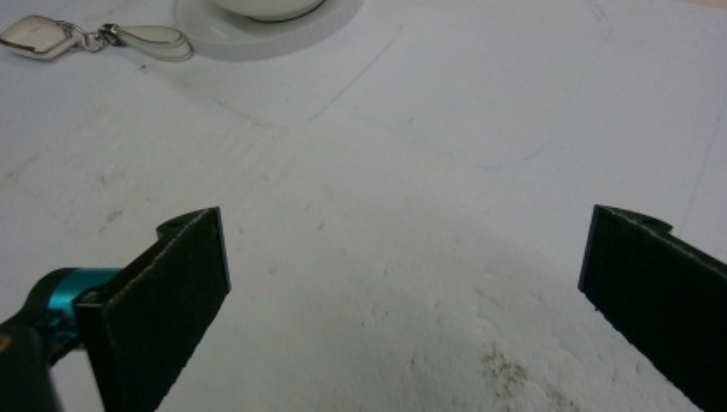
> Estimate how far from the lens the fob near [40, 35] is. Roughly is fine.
32 cm
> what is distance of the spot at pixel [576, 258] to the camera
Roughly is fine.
17 cm
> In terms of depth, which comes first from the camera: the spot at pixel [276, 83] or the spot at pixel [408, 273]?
the spot at pixel [408, 273]
